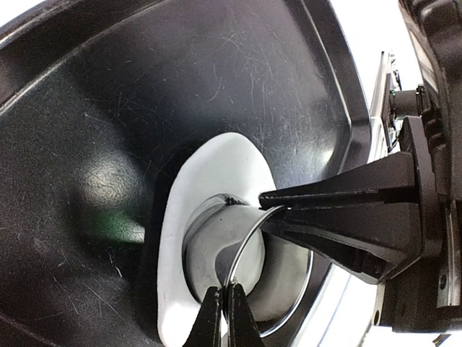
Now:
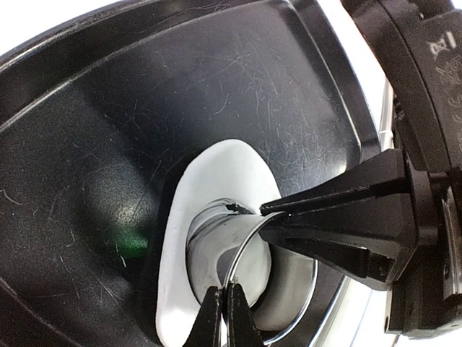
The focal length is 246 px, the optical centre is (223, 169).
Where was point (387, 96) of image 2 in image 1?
[378, 81]
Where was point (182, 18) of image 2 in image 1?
out of view
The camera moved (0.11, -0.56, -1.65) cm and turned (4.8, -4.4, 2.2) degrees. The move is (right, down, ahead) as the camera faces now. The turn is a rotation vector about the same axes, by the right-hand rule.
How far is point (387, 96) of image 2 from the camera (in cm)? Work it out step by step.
In image 1: (378, 81)
Lens distortion: too large to triangulate
Depth by eye ≈ 41.4 cm
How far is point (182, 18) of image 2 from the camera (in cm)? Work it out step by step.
In image 1: out of view, so can't triangulate
Depth by eye ≈ 12.7 cm
